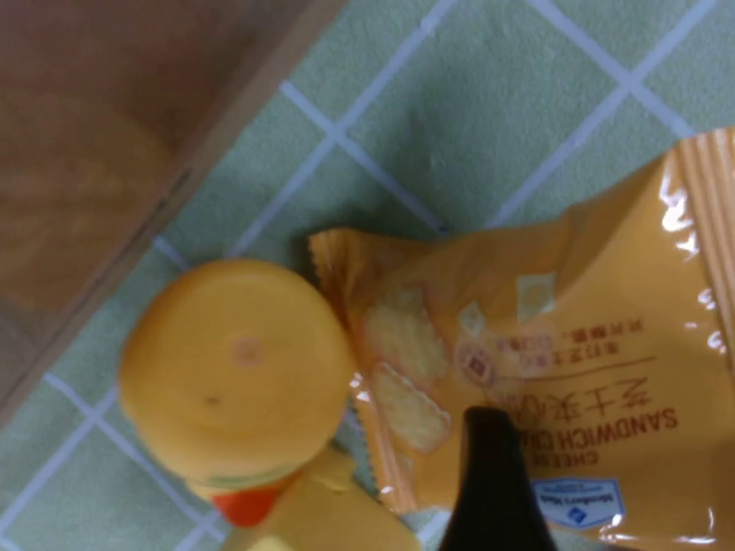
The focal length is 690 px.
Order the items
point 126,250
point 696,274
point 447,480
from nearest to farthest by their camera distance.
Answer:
point 696,274, point 447,480, point 126,250

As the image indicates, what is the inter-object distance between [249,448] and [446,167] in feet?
0.257

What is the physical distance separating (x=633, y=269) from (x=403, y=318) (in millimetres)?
46

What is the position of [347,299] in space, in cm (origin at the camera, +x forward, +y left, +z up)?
(15.3, 0.4, -0.3)

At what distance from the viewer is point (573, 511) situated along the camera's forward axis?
4.36 inches

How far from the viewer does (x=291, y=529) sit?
143mm

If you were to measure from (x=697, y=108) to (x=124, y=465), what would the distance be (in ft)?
0.559

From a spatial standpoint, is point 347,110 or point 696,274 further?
point 347,110

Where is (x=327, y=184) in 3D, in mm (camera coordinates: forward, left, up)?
(171, 9, 25)

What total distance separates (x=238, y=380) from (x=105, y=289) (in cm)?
6.5

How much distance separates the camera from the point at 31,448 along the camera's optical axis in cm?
19.9

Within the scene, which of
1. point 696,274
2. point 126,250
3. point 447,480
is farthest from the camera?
point 126,250

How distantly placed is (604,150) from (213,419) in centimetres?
10.4

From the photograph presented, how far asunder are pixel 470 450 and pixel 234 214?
102 mm

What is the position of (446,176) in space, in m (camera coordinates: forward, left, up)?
(0.165, -0.020, 0.026)

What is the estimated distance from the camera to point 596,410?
108 millimetres

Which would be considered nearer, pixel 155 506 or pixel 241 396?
pixel 241 396

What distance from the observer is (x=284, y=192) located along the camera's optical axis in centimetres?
17.3

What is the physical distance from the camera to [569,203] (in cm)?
16.1

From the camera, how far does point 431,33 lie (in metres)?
0.161

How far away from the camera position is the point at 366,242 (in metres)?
0.153

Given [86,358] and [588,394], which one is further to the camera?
[86,358]

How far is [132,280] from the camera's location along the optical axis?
18.5 centimetres
